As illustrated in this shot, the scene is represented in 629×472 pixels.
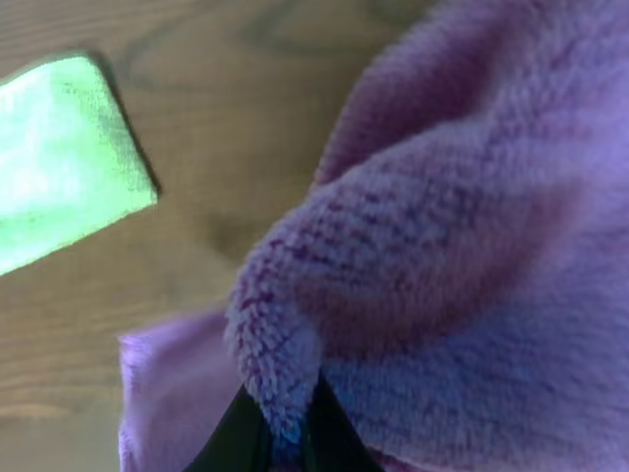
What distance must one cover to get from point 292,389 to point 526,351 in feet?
0.385

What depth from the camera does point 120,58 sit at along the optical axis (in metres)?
0.334

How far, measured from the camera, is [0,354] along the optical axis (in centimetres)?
31.5

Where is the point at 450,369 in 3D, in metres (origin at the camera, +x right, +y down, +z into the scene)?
(0.047, 0.047, 0.152)

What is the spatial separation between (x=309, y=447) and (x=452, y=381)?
10.4 cm

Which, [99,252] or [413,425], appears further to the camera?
[99,252]

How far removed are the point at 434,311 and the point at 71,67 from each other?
0.311 m

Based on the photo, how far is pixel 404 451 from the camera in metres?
0.141

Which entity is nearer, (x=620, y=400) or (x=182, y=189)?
(x=620, y=400)

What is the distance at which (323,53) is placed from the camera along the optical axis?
332 millimetres

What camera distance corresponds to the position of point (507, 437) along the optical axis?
0.503 ft

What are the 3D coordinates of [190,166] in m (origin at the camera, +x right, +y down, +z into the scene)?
(-0.097, -0.054, 0.326)

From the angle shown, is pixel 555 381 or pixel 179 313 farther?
pixel 179 313

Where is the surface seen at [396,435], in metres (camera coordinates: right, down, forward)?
(0.026, 0.065, 0.141)

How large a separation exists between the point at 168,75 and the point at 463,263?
0.928 ft

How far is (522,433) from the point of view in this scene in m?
0.155

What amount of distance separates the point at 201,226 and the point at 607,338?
254mm

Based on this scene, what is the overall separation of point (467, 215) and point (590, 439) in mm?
93

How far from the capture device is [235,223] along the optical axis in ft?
1.056

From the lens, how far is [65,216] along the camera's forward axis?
0.298m

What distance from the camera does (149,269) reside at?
1.049 feet
